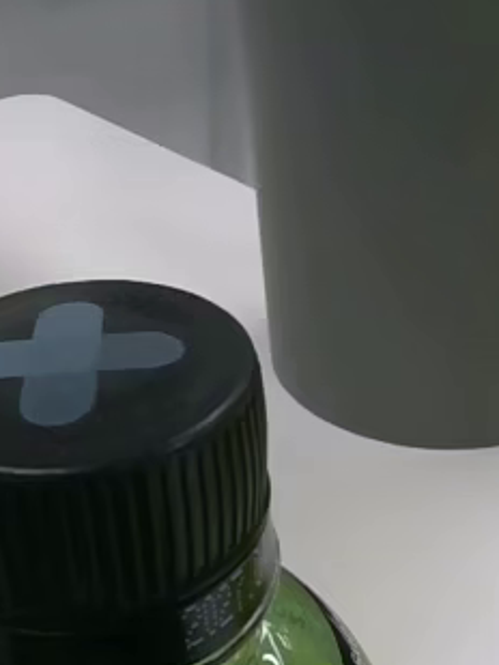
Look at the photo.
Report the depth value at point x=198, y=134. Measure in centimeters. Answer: about 212.5 centimeters
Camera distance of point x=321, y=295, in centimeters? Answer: about 37.2 centimeters
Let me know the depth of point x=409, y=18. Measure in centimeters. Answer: about 28.8 centimeters
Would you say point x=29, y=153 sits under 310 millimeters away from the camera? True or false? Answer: false
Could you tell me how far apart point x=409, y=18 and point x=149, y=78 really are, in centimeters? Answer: about 176.4 centimeters
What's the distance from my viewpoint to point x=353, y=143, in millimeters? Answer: about 322 millimeters
